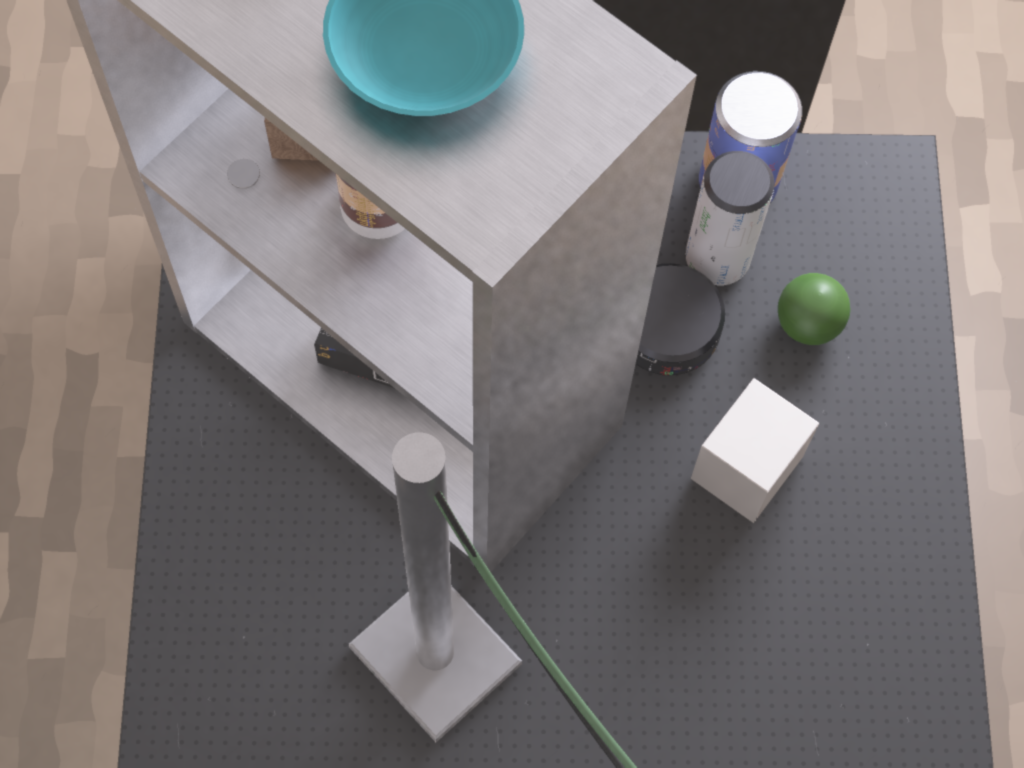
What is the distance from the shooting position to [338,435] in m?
1.401

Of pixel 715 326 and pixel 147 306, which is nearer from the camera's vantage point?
pixel 715 326

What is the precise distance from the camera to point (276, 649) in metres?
1.351

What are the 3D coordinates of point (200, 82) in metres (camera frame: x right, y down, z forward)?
(-0.204, -0.197, 1.190)

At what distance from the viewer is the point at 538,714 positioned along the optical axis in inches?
52.62

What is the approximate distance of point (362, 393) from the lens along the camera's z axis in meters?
1.415

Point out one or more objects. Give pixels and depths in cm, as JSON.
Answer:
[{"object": "bowl", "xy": [423, 50], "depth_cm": 94.3}]

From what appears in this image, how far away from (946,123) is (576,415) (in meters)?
1.474

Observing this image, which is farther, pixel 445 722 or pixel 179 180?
pixel 445 722

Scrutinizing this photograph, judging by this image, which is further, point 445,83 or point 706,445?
point 706,445

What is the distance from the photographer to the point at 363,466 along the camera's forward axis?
1.392 metres

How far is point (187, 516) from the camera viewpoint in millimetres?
1388

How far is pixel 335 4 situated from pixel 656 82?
17.0 cm

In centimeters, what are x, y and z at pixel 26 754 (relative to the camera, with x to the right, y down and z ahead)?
(-58.8, 44.9, 220.6)

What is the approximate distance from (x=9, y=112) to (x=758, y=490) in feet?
5.120

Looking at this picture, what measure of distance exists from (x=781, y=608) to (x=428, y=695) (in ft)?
0.898

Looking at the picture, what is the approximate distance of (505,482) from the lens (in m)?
1.212

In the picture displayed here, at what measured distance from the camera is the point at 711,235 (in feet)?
4.573
